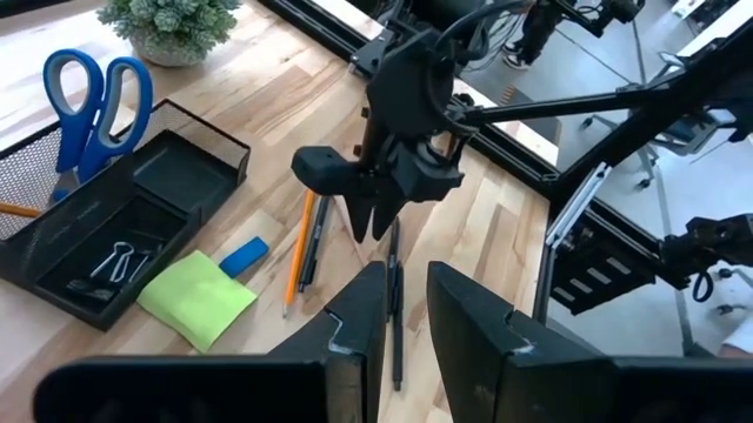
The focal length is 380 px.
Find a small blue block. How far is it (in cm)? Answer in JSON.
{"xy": [252, 252], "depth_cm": 38.8}
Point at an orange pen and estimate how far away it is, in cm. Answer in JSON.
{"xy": [288, 301], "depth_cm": 37.8}
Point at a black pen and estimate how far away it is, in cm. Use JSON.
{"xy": [318, 230], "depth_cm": 43.5}
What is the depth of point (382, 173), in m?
0.351
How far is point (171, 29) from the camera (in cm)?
40.2
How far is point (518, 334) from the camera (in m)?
0.065
